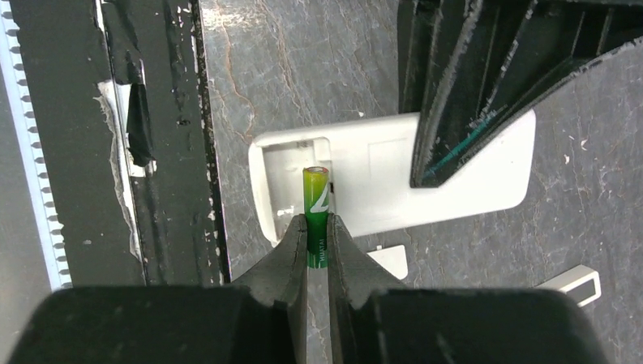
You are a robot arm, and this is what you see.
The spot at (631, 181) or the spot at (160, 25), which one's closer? It's the spot at (160, 25).
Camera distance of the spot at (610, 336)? About 432 millimeters from the camera.
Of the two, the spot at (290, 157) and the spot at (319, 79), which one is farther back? Looks like the spot at (319, 79).
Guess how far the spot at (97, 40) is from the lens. 245 millimeters.
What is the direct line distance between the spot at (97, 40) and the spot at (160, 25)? That's roughly 43 millimeters.
